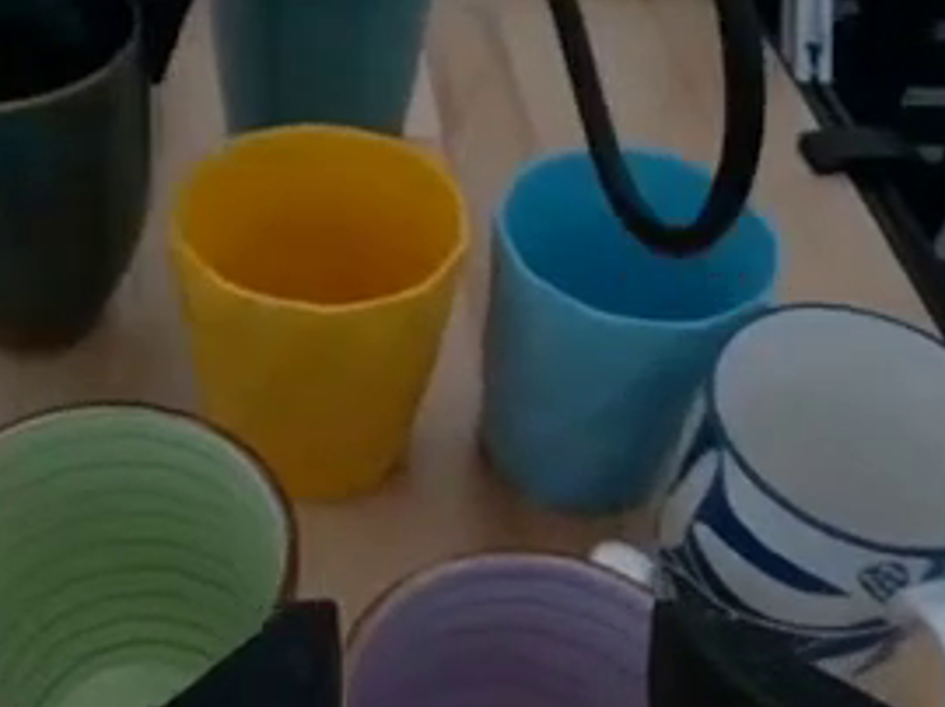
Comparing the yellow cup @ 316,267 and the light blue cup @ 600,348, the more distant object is the yellow cup.
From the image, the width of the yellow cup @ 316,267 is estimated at 76 mm.
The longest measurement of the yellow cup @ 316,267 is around 118 mm.
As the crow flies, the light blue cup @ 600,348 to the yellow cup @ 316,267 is 106 mm.
